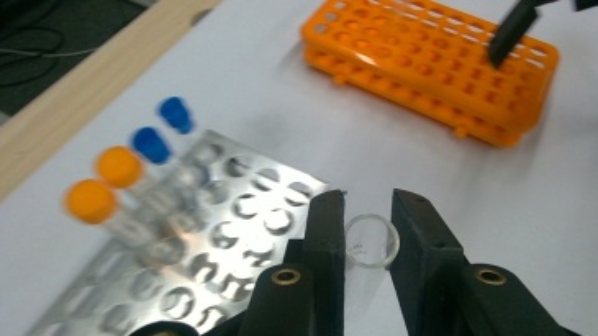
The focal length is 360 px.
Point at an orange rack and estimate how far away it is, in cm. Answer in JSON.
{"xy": [400, 48], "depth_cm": 34.7}
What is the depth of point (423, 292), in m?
0.079
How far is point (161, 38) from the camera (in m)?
0.444
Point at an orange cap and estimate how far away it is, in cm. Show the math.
Position in the image: (92, 200)
Endpoints: (74, 186), (106, 218)
Size in the image = sqrt((106 - 74)**2 + (218 - 186)**2) = 45 px
True size ~ 2.2 cm
Depth = focal length * true size / size in the image = 360 * 2.2 / 45 = 17.6 cm
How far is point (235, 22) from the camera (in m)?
0.431
